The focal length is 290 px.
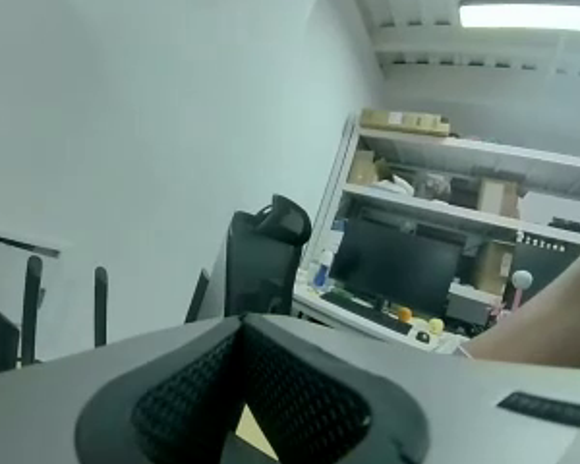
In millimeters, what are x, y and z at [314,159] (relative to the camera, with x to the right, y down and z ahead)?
(156, -444, 1778)

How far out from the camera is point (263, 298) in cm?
117.2

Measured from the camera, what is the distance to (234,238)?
3.214 ft

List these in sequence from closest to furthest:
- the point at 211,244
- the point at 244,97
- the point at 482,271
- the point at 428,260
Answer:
the point at 244,97
the point at 211,244
the point at 428,260
the point at 482,271

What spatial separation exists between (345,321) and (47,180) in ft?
3.89

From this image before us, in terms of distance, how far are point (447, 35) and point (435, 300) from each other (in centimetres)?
197.5

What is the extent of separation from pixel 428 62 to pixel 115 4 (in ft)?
9.33

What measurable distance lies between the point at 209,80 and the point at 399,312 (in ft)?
4.75

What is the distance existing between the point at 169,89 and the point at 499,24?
1.83m

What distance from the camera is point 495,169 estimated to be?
1.85 metres

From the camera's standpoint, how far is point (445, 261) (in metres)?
1.44

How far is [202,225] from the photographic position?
2.767ft

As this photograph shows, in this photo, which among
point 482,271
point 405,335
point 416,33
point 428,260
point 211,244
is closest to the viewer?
point 211,244

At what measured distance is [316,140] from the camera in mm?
1722

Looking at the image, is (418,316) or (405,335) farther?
(418,316)

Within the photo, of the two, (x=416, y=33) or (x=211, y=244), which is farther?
(x=416, y=33)

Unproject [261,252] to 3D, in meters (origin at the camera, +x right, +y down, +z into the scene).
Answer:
(-0.106, 0.080, 1.135)

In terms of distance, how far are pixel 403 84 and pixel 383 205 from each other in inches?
51.63

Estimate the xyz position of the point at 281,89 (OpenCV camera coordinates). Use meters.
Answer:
(-0.021, -0.499, 0.951)

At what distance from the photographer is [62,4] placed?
0.33m

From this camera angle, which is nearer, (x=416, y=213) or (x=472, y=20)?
(x=472, y=20)

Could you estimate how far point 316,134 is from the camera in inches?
67.40

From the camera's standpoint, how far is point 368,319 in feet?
4.53
